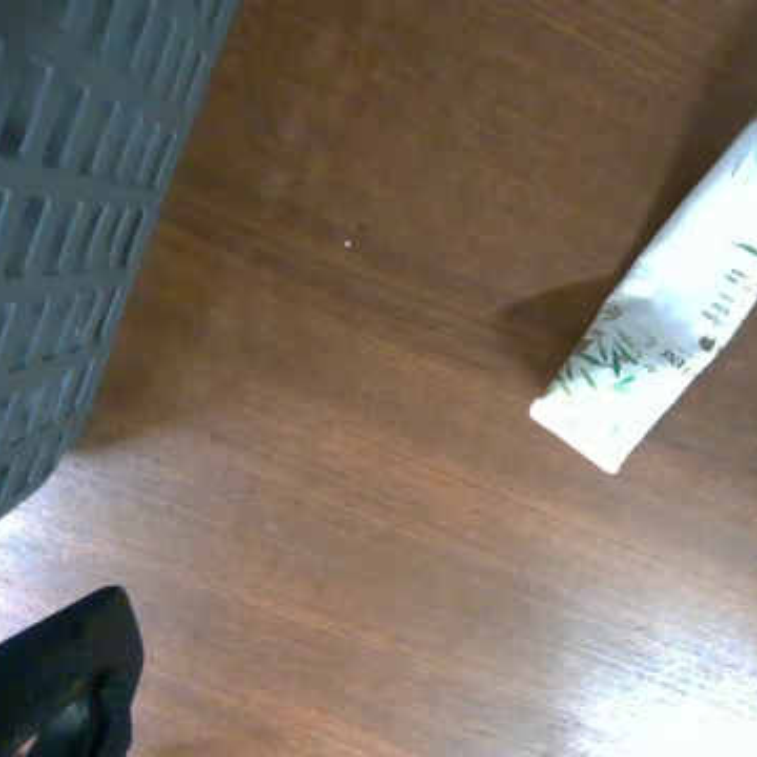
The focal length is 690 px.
Query: If the gripper moves right in the camera's view, relative to the tube is it heading away from it or toward it?
Result: Toward it
Query: During a right-to-left gripper sweep in the camera's view, is the tube reached after or before the gripper's present spot?
Result: Before
